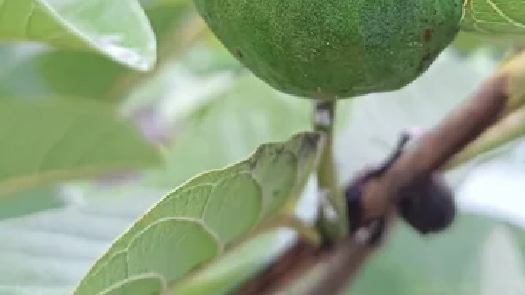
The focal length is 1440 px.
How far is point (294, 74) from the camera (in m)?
0.23
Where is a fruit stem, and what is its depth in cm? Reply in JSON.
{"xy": [329, 178], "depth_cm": 27.4}
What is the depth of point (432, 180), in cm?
29.0
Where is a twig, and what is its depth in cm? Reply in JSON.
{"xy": [458, 128], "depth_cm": 28.2}
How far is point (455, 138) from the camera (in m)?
0.28
